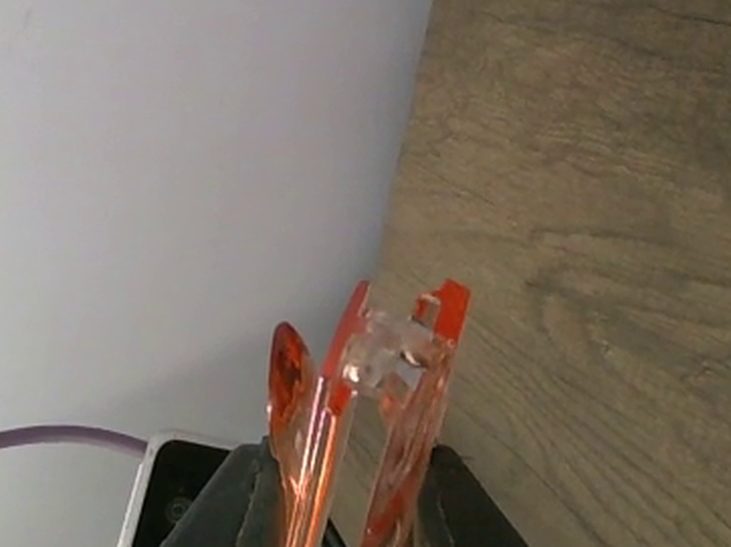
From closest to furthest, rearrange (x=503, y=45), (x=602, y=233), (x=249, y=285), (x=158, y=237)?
(x=602, y=233)
(x=503, y=45)
(x=158, y=237)
(x=249, y=285)

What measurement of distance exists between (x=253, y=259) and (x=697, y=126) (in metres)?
0.42

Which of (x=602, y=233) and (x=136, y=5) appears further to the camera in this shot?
(x=136, y=5)

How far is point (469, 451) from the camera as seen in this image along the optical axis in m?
0.52

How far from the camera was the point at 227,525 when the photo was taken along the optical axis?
7.3cm

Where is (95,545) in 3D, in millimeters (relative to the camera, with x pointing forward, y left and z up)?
(727, 246, -247)

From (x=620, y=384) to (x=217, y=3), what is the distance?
42.4cm

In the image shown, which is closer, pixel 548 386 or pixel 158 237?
pixel 548 386

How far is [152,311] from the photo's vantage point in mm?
679

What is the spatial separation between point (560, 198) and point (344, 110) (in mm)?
279

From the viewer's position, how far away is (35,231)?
0.62 metres

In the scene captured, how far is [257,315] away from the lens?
0.72m

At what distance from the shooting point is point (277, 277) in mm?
711

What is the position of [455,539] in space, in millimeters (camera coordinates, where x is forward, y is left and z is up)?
(72, -8, -23)

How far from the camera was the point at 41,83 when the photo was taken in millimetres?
586

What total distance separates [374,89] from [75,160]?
0.26 m

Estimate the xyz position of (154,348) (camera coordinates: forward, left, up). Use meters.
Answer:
(0.690, 0.185, -0.065)

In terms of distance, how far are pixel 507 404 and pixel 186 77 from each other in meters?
0.36

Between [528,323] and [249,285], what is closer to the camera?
[528,323]

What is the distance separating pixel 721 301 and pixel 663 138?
87 mm

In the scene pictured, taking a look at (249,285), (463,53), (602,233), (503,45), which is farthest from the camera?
(249,285)

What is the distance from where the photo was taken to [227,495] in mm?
79

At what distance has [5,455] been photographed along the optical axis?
66.8cm
